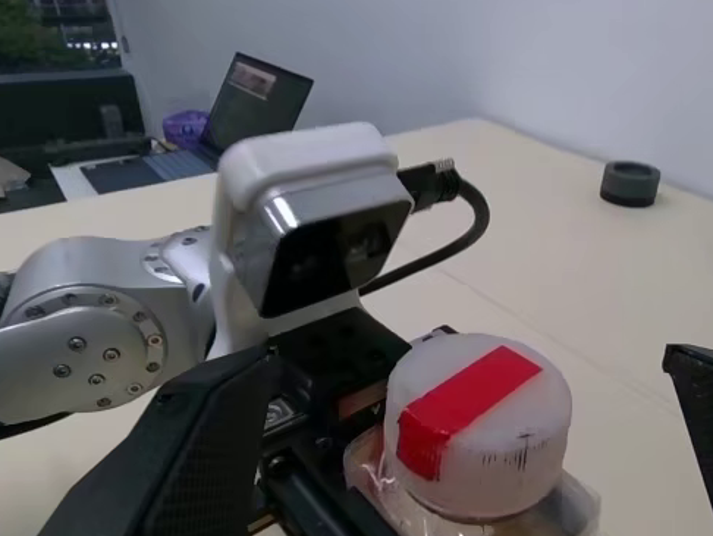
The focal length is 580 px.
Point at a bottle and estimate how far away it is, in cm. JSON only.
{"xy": [461, 469], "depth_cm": 10.8}
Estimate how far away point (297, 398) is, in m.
0.167
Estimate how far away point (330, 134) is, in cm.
15.1
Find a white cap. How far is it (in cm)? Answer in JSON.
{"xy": [477, 407], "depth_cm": 11.1}
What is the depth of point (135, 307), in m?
0.204
